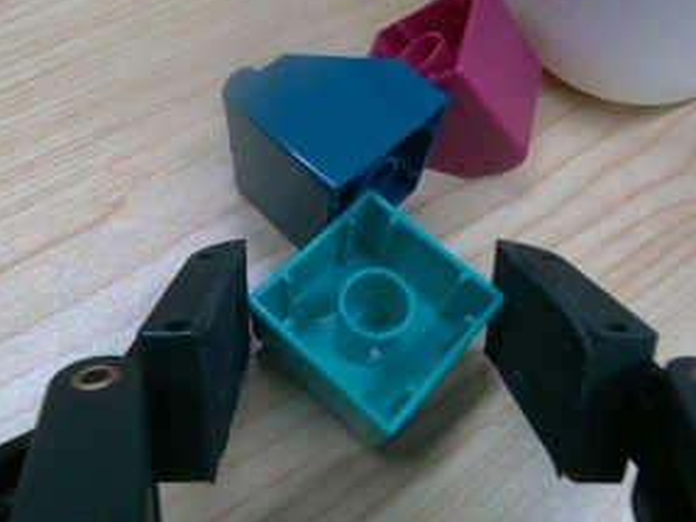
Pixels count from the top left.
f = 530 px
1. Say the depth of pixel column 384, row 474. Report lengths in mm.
Maybe 100 mm.
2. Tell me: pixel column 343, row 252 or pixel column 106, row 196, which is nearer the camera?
The closer one is pixel column 343, row 252.
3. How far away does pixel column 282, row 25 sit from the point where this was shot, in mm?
That's 147 mm.
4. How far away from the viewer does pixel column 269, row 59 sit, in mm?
Somewhere near 141 mm.
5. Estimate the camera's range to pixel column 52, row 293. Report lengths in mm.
108 mm or so.
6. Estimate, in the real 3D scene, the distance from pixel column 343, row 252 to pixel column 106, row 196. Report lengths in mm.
Close to 62 mm.
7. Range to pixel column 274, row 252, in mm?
It's about 117 mm away.
